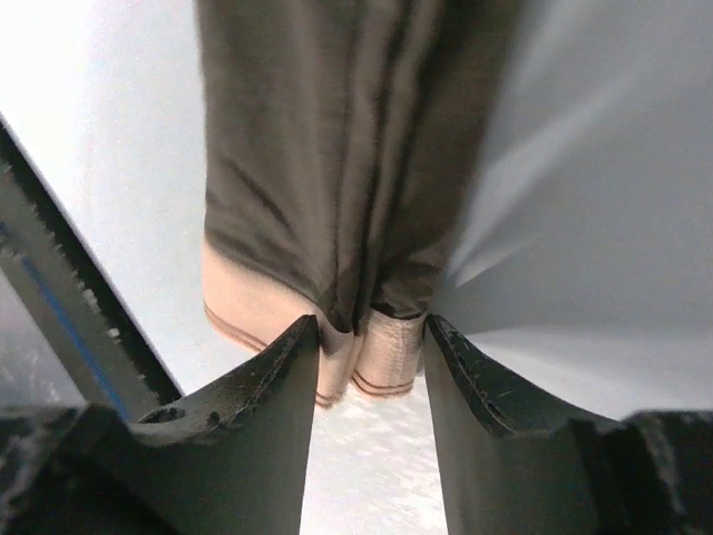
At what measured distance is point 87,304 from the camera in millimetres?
314

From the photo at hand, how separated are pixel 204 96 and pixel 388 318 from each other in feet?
0.318

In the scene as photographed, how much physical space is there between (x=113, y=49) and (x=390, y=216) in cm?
14.6

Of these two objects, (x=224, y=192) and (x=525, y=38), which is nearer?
(x=525, y=38)

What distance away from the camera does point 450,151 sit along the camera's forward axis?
0.399 ft

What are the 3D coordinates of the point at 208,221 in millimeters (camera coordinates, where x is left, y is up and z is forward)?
(52, 16, 171)

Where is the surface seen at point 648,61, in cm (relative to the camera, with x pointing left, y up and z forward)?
(-5.7, 4.0, 9.1)

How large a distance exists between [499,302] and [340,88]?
0.237 ft

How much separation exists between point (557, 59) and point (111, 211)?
225mm

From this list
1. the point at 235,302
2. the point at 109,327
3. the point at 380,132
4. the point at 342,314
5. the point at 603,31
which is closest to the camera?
the point at 603,31

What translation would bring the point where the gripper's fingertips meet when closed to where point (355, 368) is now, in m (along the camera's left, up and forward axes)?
(0.005, -0.016, 0.009)

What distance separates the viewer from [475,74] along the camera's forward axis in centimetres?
11.1

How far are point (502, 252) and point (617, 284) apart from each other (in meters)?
0.029

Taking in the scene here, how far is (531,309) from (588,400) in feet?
0.097

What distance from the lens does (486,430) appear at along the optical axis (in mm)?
67

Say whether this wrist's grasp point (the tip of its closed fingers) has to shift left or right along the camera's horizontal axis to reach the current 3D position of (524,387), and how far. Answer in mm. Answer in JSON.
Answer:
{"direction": "right", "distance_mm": 26}

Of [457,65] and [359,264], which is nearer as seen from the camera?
[457,65]

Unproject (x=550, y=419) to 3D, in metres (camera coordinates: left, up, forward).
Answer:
(-0.029, -0.022, 0.069)

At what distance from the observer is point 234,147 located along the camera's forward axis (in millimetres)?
156

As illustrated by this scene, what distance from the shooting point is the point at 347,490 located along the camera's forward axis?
21.6 centimetres

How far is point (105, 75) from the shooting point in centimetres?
20.8

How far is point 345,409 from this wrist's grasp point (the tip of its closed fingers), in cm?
6.0

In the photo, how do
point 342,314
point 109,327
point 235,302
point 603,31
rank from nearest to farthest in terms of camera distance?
point 603,31 → point 342,314 → point 235,302 → point 109,327

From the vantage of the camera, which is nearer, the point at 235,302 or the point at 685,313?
the point at 685,313

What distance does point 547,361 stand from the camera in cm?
13.0

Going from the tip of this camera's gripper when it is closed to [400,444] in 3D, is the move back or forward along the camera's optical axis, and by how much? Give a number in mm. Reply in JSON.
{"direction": "forward", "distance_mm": 32}

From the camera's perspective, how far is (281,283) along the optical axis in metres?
0.161
